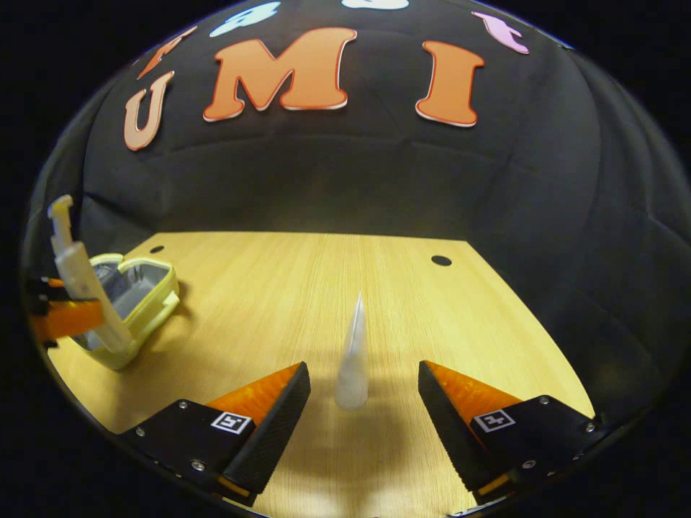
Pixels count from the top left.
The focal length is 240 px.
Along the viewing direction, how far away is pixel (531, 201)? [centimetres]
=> 50cm.
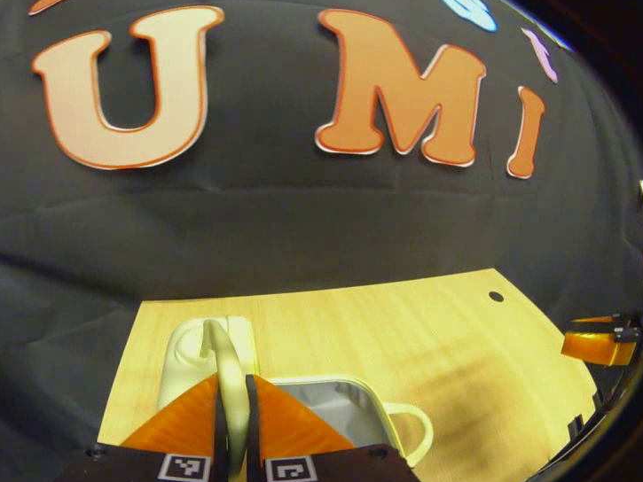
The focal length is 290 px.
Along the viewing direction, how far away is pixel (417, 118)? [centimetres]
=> 47cm.
